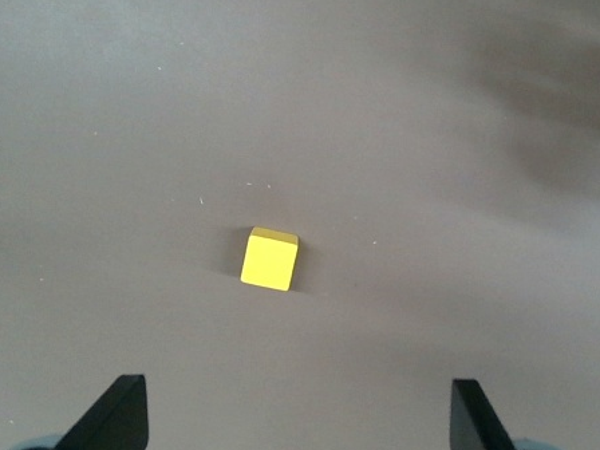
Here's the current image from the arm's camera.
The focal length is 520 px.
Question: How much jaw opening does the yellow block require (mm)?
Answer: 49 mm

